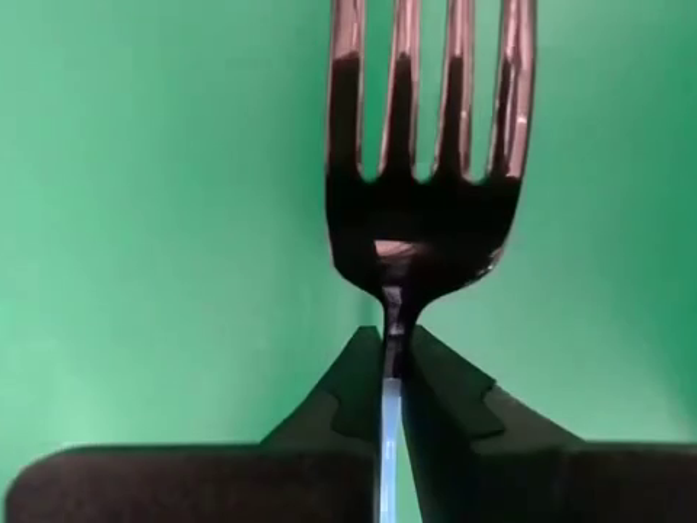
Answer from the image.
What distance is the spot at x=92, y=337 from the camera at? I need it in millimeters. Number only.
135
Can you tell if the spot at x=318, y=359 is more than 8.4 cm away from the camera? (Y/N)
Y
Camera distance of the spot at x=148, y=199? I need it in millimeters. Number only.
116
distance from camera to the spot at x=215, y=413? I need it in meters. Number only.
0.150
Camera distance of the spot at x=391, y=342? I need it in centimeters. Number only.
9.3
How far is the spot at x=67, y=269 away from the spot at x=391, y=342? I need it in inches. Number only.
3.6
